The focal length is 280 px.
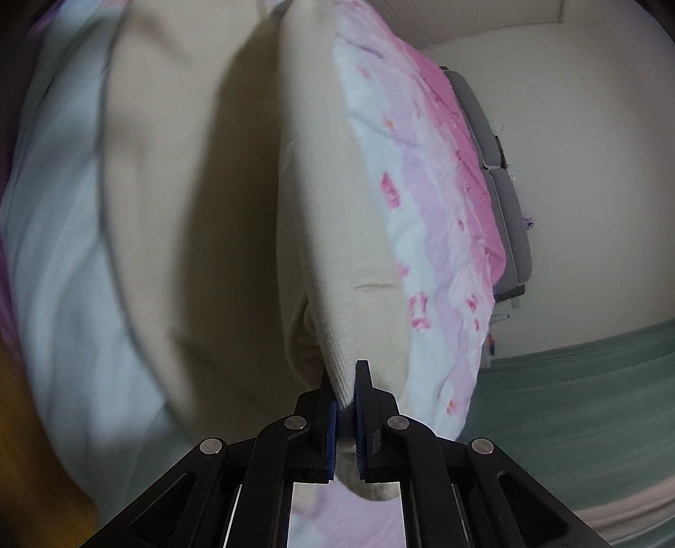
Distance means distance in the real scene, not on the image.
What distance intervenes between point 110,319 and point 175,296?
0.137 feet

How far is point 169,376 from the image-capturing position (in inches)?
4.81

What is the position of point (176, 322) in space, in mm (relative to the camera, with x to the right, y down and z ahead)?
(-89, 25, 132)

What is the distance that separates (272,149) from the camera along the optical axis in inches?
7.71

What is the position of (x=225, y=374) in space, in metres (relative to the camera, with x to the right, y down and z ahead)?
(-0.066, 0.058, 0.145)

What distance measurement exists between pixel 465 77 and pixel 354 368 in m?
2.786

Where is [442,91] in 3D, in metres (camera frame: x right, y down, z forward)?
(0.635, -1.149, 1.356)

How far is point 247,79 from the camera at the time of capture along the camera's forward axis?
0.201 metres

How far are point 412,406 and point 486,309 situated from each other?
0.599 meters

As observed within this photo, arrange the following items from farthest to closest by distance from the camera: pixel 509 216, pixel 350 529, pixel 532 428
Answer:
1. pixel 509 216
2. pixel 532 428
3. pixel 350 529

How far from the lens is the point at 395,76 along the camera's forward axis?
1.956 ft

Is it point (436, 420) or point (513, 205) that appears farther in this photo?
point (513, 205)

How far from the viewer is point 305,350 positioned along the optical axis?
0.113 m

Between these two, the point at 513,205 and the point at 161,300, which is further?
the point at 513,205

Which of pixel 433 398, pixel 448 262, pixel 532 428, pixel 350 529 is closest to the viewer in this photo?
pixel 350 529

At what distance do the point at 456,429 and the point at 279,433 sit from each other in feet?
1.757

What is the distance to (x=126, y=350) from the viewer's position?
11.5 centimetres

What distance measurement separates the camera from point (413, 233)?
44.7 cm

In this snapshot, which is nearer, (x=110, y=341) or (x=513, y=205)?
(x=110, y=341)

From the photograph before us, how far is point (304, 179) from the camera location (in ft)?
0.401

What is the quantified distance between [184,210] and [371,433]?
156 millimetres

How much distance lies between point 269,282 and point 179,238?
0.065 meters

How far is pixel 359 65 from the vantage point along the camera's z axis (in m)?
0.411
